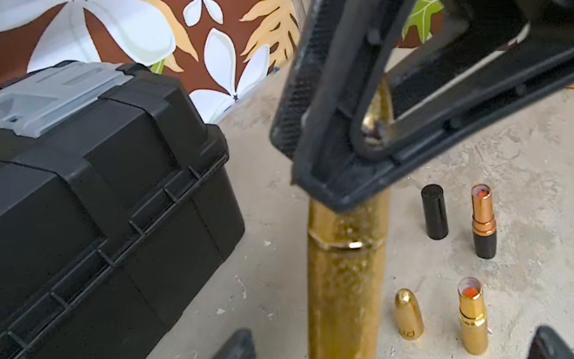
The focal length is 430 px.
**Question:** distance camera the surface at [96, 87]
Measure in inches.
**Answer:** roughly 15.1 inches

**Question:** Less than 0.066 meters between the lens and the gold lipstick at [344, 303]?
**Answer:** no

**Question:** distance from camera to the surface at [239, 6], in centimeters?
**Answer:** roughly 74.4 centimeters

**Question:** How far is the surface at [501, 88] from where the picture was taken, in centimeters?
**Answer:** roughly 7.9 centimeters

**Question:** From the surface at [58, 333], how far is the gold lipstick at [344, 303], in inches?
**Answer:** roughly 11.4 inches

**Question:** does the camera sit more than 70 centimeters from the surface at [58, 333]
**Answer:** no

